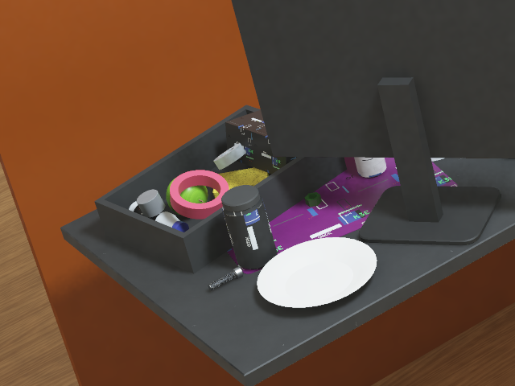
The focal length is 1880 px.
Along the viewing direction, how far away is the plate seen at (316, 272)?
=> 10.4 feet
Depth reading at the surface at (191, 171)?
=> 11.1 feet
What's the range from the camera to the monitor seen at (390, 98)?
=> 10.2 feet
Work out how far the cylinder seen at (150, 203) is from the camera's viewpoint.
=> 11.1 feet
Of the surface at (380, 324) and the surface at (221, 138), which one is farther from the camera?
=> The surface at (380, 324)
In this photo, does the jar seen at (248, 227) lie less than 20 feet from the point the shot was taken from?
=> Yes
